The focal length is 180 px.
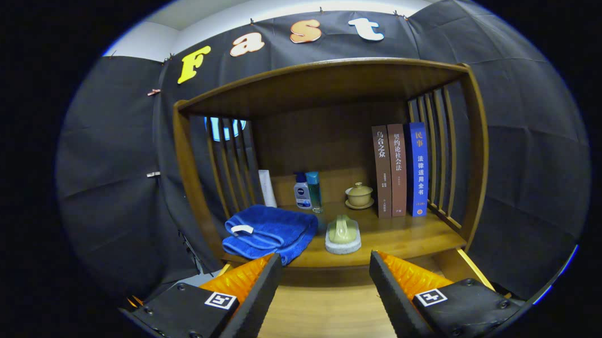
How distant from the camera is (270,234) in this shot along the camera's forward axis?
0.345 meters

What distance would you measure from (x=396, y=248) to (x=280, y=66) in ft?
4.222

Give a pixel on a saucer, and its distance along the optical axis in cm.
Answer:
[360,205], 51.0 cm

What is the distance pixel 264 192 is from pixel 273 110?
11.80 inches

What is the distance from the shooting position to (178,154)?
0.325m

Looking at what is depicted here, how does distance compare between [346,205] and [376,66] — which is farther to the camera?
[346,205]

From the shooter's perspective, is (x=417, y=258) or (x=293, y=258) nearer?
(x=417, y=258)

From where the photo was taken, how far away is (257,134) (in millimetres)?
653

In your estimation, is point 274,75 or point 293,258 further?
point 293,258

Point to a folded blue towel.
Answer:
(268, 233)

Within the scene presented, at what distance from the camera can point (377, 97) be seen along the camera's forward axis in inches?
19.02

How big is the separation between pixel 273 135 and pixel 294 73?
0.374 metres

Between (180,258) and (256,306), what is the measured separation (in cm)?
163.4

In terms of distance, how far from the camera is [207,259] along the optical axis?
1293 millimetres

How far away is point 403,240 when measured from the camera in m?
0.304

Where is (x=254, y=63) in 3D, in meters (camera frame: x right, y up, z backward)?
(-0.360, 0.862, -1.078)

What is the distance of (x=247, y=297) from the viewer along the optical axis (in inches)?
2.78

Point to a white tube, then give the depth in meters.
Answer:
[267,188], 0.581 meters

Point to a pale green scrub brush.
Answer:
(343, 234)

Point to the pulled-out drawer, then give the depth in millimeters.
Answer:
(321, 314), 251 millimeters

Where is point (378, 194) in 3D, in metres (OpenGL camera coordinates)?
(0.191, -0.070, -0.426)

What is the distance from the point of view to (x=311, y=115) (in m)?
0.596

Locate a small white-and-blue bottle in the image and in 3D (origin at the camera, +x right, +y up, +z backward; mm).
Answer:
(302, 191), at (3, -83, -586)
